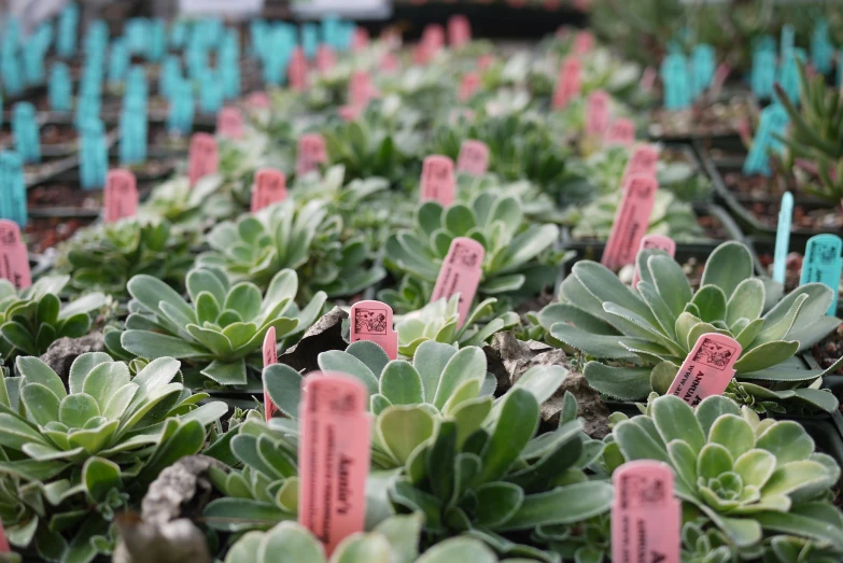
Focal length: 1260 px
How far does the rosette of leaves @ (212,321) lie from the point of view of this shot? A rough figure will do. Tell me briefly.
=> Roughly 62 cm from the viewpoint.
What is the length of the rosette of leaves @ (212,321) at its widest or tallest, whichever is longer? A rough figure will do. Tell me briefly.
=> 10 cm or so.
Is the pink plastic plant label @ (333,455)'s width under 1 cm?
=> no
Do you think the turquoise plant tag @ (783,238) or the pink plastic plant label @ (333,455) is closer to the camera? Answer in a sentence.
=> That would be the pink plastic plant label.
